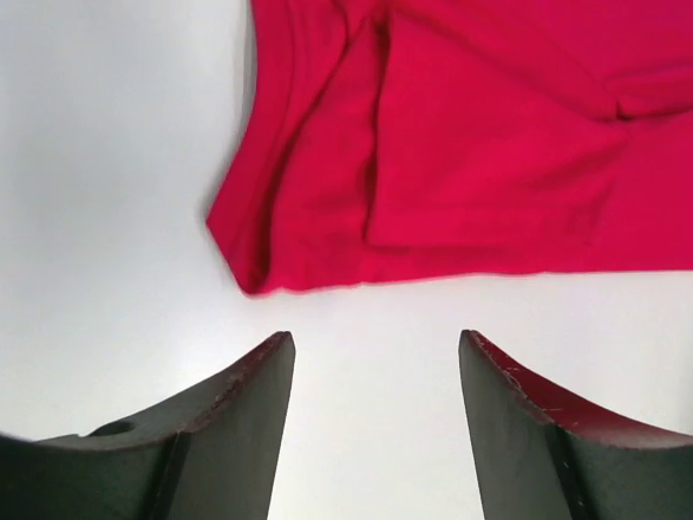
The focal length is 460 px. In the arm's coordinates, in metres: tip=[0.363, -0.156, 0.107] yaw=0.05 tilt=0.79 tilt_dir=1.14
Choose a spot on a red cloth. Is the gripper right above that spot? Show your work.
Red cloth: pixel (429, 138)
Where the gripper would land: (300, 289)
Gap right in the image ≈ 0.069 m
Gap up in the image ≈ 0.072 m
Image right, in the arm's axes = (cos(yaw), sin(yaw)) = (cos(0.05), sin(0.05)) = (0.999, 0.050)
Image up, in the arm's axes = (-sin(yaw), cos(yaw)) = (-0.050, 0.999)
Move = gap right × image right + gap up × image up = 0.069 × (0.999, 0.050) + 0.072 × (-0.050, 0.999) = (0.065, 0.075) m
New position = tip + move = (0.363, -0.156) + (0.065, 0.075) = (0.428, -0.081) m
Length of the move = √(0.065² + 0.075²) = 0.099 m
Lined up (within 0.02 m)? 0.099 ≥ 0.02, so no
